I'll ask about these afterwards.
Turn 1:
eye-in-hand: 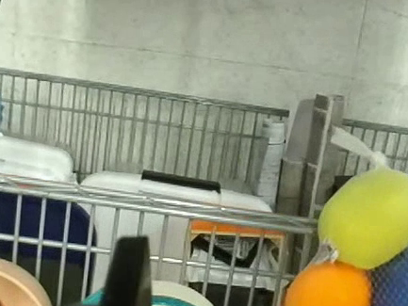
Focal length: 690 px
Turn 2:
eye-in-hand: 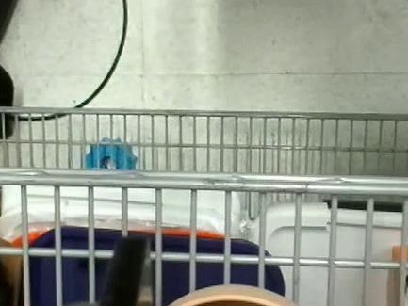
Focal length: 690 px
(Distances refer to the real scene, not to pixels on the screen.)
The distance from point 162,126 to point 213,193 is 10.9 inches.
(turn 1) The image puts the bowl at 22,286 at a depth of 20.4 inches.
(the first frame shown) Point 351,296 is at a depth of 20.2 inches.
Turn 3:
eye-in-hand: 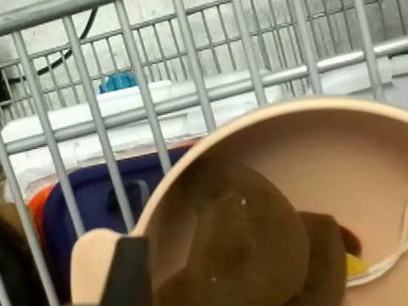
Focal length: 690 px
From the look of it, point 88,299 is 8.4 inches from the camera.
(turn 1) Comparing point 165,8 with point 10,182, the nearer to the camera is point 10,182.
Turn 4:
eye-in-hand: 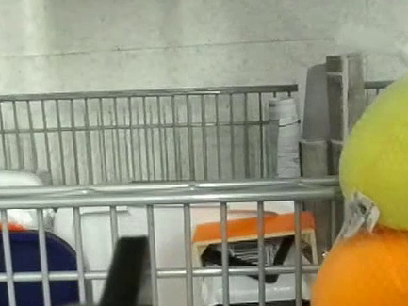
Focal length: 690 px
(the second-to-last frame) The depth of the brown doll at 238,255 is 8.2 inches.
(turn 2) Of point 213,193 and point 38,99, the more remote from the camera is point 38,99.
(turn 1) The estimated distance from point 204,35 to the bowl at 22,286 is 30.9 inches.
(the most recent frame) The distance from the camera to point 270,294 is 28.3 inches.
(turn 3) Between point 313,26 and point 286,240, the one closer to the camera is point 286,240.
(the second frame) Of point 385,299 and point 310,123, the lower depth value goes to point 385,299.
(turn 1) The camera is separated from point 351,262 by 20.1 inches.
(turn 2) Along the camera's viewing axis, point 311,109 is 42.6 inches out.
